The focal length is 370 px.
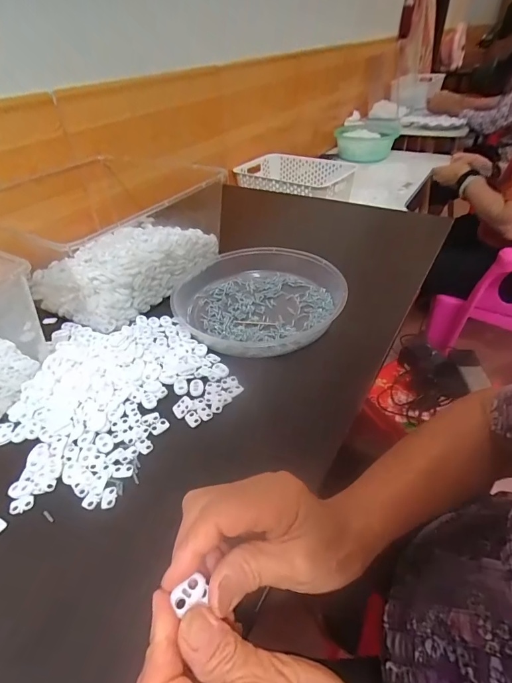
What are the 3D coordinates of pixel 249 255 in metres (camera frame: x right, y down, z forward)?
(-0.011, -0.140, 0.604)

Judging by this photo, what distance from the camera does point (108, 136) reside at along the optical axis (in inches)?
26.60

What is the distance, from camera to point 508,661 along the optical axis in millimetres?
234

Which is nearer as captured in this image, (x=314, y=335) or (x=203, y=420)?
(x=203, y=420)

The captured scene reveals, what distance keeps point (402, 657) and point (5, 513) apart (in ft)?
1.17

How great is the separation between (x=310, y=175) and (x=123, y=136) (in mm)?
662

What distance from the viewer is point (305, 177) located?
1.19 meters

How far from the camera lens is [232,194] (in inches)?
39.17

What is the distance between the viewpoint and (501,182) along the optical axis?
3.145ft

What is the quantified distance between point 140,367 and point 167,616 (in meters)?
0.29

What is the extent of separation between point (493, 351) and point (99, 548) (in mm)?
1625

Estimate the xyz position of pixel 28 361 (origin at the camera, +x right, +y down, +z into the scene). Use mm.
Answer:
(-277, 24, 452)

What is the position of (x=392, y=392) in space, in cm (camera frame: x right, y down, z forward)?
(30.0, 11.3, 81.7)

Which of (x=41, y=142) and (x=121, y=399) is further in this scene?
(x=41, y=142)

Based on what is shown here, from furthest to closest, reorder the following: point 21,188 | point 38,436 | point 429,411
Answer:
point 429,411
point 21,188
point 38,436

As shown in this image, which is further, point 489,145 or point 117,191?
point 489,145

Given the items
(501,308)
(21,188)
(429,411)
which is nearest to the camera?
(21,188)

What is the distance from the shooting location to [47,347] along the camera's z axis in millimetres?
473

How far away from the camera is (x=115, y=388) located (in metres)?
0.41

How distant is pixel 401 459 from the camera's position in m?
0.30

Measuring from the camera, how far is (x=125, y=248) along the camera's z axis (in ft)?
1.77

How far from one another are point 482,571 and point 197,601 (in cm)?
23.0

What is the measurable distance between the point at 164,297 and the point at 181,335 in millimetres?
103
